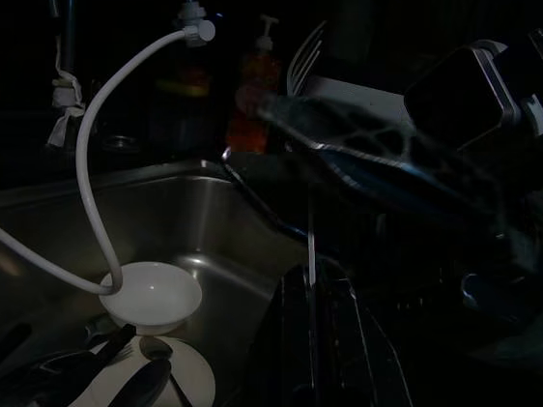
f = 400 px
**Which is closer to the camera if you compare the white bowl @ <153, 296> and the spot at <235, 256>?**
the white bowl @ <153, 296>

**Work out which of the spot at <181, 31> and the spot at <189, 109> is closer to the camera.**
the spot at <181, 31>

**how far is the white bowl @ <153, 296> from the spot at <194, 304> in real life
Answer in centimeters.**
6.2 cm

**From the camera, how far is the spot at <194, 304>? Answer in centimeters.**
59.3 cm

